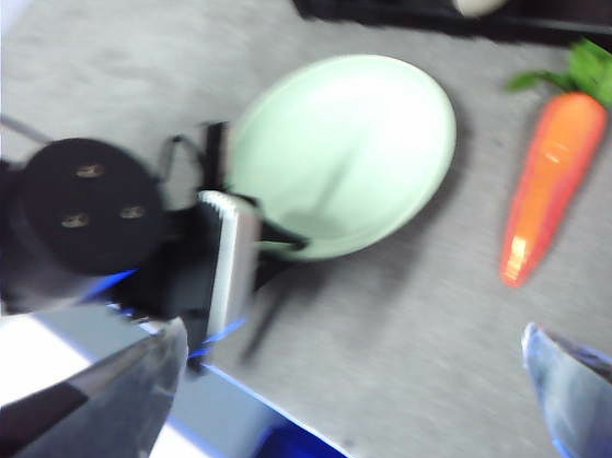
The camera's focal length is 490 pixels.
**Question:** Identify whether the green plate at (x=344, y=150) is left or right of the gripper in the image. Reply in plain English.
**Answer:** To bring the tool in line with the green plate at (x=344, y=150), nudge it left.

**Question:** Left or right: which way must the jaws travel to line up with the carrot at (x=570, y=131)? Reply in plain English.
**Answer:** The side of the gripper that the carrot at (x=570, y=131) is on is the right.

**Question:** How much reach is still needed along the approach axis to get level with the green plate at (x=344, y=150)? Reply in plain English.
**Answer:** Along the gripper's pointing direction, the green plate at (x=344, y=150) lies ahead of the fingertips by 32.0 centimeters.

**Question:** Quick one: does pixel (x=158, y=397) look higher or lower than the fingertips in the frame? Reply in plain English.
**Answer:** In the frame, pixel (x=158, y=397) appears lower than the fingertips.

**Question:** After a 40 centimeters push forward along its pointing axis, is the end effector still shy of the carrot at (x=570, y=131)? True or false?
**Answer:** false

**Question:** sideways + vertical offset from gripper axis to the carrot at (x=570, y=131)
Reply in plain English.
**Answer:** The in-plane displacement from the gripper axis to the carrot at (x=570, y=131) amounts to 14.4 centimeters right and 2.1 centimeters up.

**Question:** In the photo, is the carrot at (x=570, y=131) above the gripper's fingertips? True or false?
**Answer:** True.

